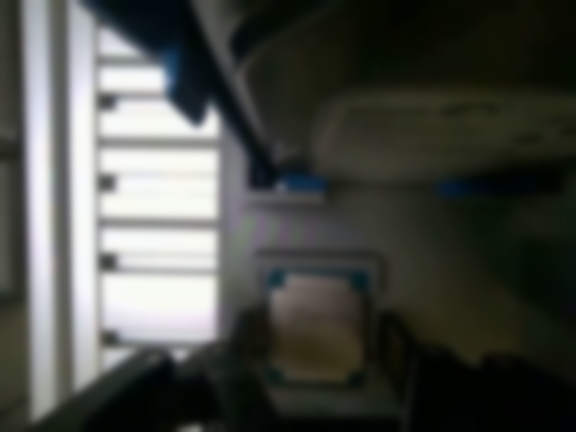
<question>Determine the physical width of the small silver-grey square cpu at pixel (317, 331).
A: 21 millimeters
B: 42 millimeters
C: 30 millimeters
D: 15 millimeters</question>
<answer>B</answer>
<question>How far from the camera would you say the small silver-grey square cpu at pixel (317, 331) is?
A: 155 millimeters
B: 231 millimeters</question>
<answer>A</answer>
